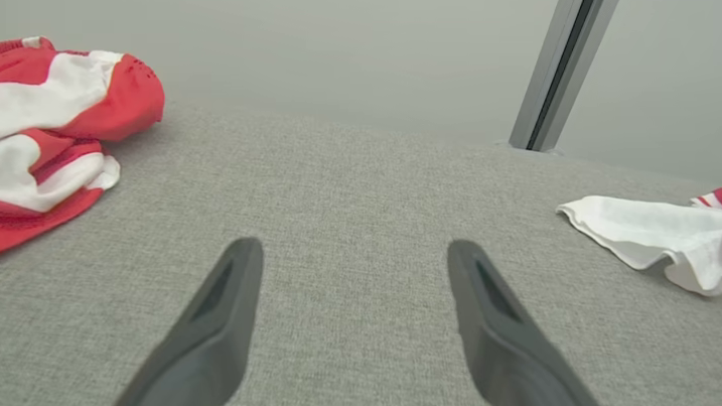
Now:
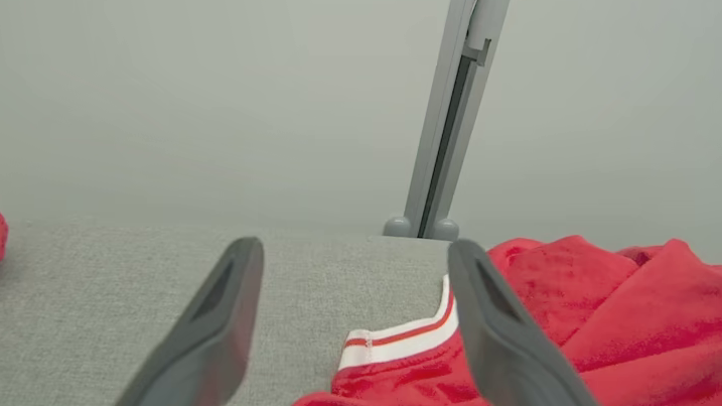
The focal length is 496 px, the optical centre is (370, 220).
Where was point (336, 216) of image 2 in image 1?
[438, 138]
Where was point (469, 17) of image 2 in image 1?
out of view
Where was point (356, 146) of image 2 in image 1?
[467, 66]
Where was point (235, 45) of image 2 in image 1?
out of view
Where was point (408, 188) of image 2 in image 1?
[514, 115]
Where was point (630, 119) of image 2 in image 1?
out of view
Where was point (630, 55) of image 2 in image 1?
out of view
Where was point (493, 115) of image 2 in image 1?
[617, 41]
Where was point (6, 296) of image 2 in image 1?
[166, 151]
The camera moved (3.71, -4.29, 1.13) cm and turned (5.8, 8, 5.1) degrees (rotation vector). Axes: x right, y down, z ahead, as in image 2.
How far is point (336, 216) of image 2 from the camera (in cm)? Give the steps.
In image 1: (438, 138)
Lens distortion: small
Corrected for the turn = (438, 138) rotated by (-5.8, -8, -5.1) degrees = (363, 187)
Disparity in y = 187 - 216 = -29 px
Pixels from centre = 187 - 220 = -33 px
Depth = (focal length * move down - pixels from centre * move ahead) / disparity = (496 * (-4.29) - (-33) * 1.13) / (-29) = (-2127.84 - (-37.29)) / (-29) = -2090.55 / (-29) = 72.1 cm
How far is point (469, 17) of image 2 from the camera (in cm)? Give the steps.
In image 1: out of view, so can't triangulate
Depth: about 62.4 cm
